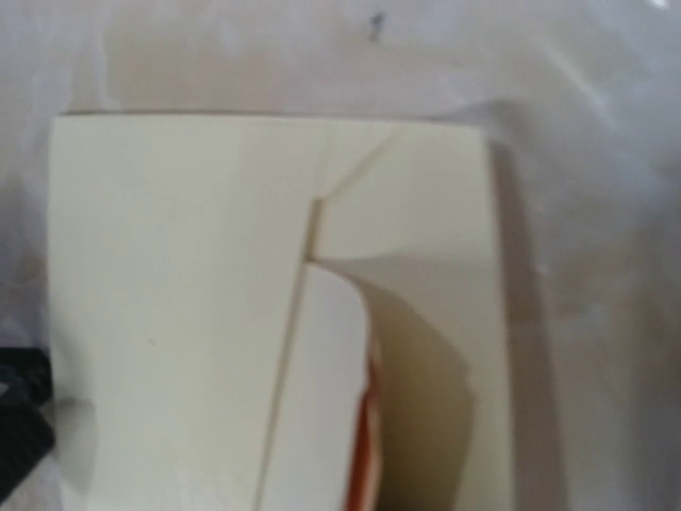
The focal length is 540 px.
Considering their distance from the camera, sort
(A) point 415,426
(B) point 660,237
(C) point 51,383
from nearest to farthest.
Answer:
(B) point 660,237 < (A) point 415,426 < (C) point 51,383

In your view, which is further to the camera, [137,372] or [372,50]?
[137,372]

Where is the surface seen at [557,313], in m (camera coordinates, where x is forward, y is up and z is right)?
(0.077, -0.009, 0.033)

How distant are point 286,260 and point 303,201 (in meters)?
0.01

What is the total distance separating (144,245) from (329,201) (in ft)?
0.18

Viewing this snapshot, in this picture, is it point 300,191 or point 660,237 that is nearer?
point 660,237

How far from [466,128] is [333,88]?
0.086 feet

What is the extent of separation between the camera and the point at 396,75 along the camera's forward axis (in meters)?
0.09

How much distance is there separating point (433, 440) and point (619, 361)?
0.03 meters

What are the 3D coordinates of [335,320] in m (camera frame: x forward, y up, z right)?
(0.096, -0.012, 0.000)

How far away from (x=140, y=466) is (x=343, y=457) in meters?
0.07

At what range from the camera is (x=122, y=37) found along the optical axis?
125 mm

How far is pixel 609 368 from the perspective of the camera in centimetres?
7.4

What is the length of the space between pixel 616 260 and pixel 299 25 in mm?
69

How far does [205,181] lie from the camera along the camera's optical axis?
112 millimetres

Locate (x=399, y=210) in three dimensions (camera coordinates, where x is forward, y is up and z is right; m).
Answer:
(0.088, 0.007, 0.011)

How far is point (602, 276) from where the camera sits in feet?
0.24

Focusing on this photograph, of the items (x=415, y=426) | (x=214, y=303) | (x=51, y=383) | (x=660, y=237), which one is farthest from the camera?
(x=51, y=383)

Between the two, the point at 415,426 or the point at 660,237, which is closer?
the point at 660,237

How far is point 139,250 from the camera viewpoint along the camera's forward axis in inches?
4.97

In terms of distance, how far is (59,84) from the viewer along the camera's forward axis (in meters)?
0.14

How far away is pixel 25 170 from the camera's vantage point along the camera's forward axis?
0.516 feet

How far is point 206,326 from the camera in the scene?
0.12 m
